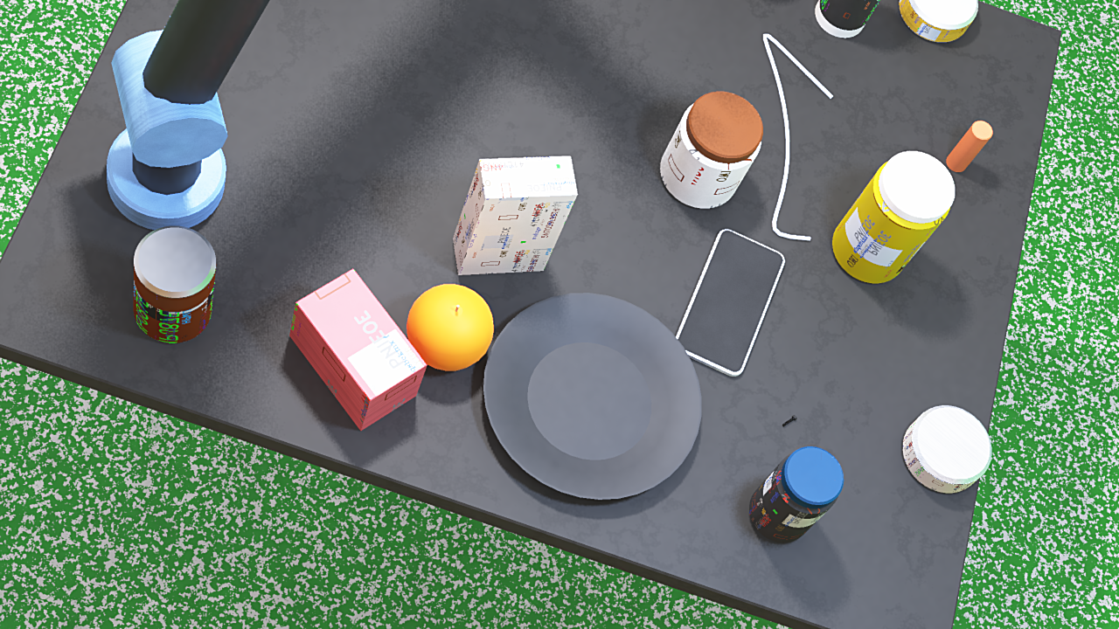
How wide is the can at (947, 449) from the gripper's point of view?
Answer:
About 0.08 m
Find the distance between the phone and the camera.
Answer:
About 1.93 m
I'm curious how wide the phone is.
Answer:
About 0.07 m
